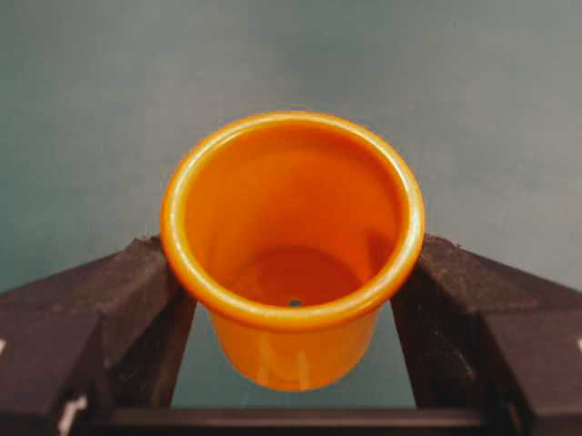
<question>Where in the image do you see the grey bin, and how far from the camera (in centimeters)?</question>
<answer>I'd need a view that shows the grey bin, and this one doesn't.</answer>
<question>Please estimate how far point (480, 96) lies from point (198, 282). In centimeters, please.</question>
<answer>28.3 centimeters</answer>
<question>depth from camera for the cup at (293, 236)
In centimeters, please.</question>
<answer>16.2 centimeters</answer>
